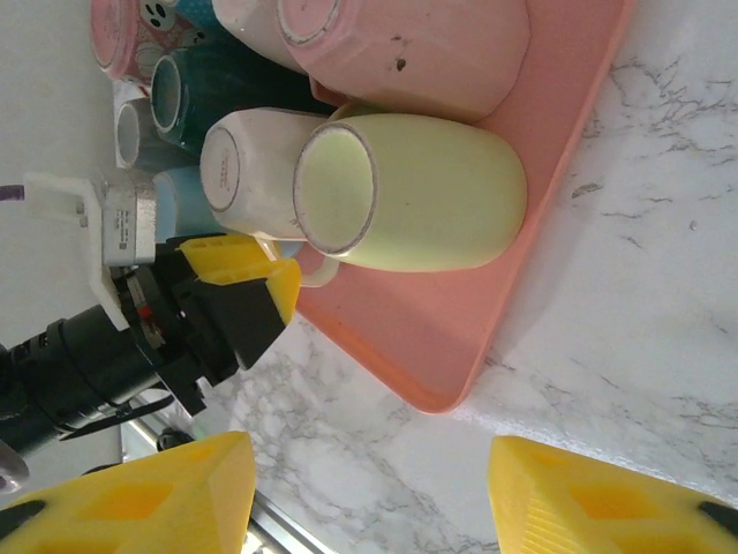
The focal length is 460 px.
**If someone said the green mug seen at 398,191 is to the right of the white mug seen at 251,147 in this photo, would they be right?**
yes

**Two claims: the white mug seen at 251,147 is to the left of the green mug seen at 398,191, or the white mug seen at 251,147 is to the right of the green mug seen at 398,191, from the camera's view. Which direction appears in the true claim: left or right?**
left

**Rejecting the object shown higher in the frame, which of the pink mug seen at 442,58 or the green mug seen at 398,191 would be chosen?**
the green mug

